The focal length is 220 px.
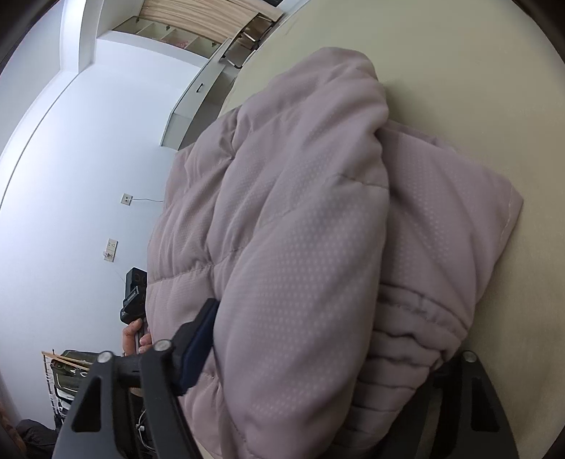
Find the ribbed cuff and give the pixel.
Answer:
(404, 339)

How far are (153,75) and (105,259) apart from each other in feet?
5.75

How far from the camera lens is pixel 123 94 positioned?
1.39 metres

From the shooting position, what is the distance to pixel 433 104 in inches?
4.06

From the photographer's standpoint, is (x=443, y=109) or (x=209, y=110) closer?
(x=443, y=109)

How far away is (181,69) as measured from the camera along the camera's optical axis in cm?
151.8

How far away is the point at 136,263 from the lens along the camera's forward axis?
4.525ft

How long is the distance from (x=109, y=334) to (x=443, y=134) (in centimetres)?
191.4

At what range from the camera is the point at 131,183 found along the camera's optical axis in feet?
4.67

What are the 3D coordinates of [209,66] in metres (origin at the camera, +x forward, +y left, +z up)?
(1.488, 0.640, 1.444)

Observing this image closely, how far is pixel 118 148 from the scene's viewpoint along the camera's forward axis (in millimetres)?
1371

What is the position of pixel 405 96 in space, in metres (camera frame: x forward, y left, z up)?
(0.124, -0.090, 0.100)

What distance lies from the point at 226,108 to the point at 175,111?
0.83 m

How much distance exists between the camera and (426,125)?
0.346ft

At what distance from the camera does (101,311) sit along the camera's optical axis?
114.0 centimetres

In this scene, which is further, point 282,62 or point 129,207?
point 129,207

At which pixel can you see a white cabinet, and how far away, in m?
[198, 101], 1.390 m

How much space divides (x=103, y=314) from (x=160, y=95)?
6.512 ft
